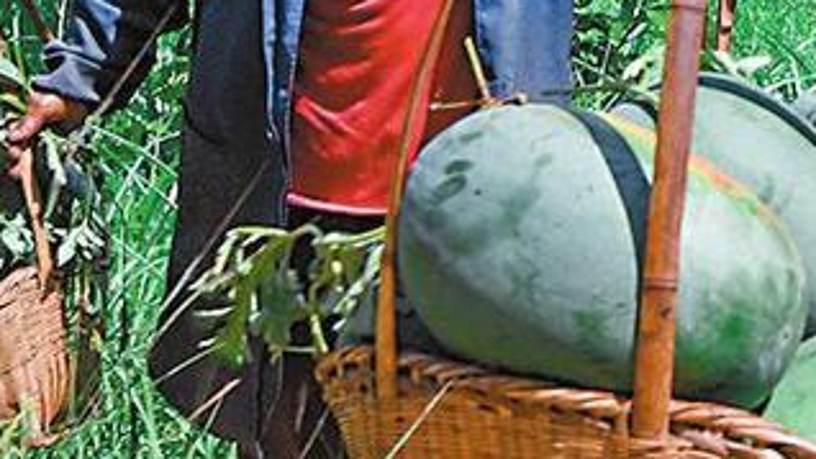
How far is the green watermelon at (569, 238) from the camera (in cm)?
268.2
